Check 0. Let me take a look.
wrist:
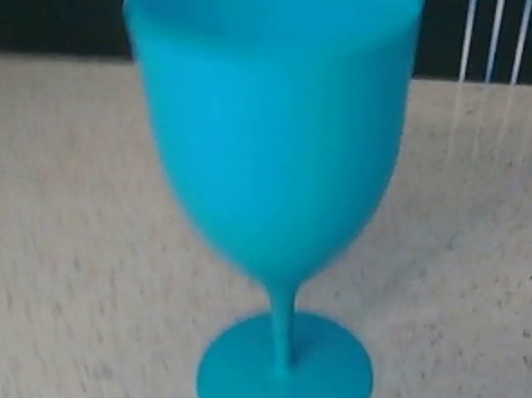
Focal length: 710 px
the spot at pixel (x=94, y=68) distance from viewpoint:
21in
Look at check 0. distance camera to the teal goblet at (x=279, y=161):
7in
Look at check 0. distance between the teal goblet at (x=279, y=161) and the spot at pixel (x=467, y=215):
9in
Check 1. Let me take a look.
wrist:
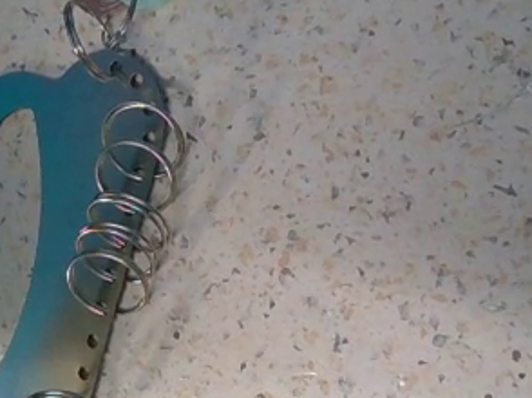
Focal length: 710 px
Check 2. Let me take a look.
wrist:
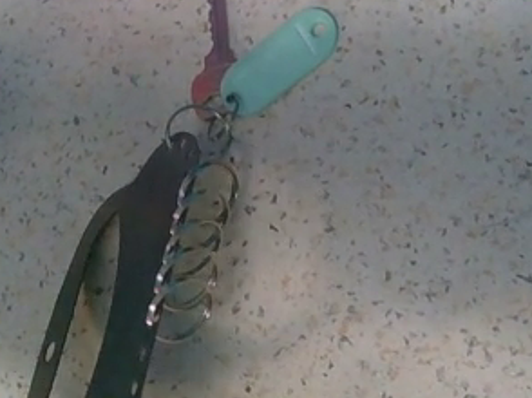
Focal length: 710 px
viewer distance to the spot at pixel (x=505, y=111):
8in
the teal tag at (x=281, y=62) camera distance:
10in
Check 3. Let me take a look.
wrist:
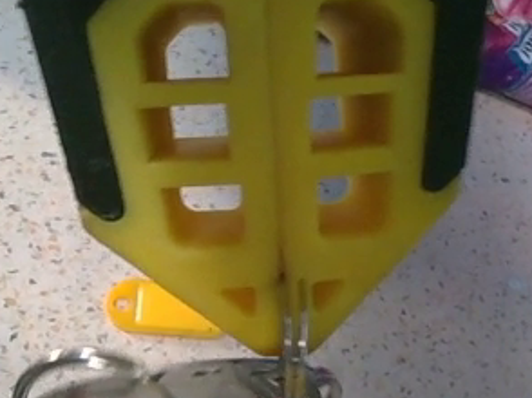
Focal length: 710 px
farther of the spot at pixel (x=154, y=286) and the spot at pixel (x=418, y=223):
the spot at pixel (x=154, y=286)
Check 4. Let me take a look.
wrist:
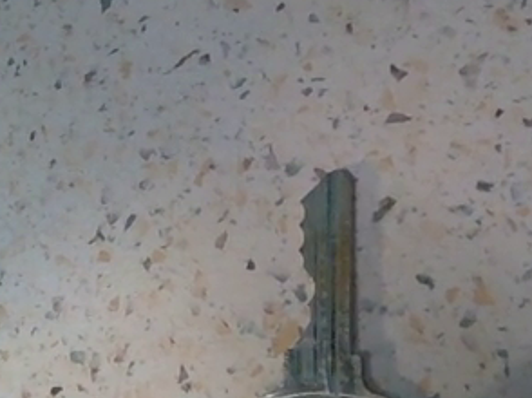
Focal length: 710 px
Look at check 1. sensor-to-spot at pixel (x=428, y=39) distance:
7in
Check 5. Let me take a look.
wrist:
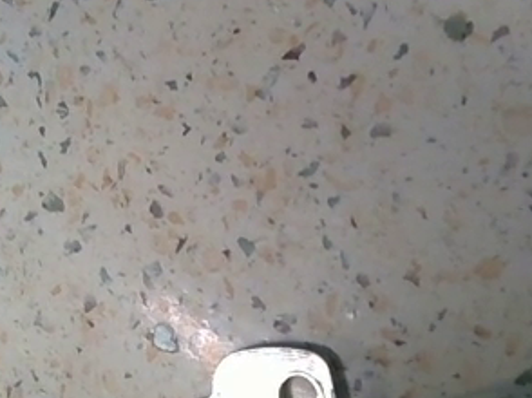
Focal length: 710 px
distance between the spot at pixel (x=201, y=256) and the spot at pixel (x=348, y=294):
1in
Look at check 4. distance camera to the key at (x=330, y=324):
4in
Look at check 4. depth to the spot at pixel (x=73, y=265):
5in
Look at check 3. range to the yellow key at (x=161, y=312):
11in
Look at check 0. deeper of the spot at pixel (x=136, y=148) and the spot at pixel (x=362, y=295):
the spot at pixel (x=136, y=148)
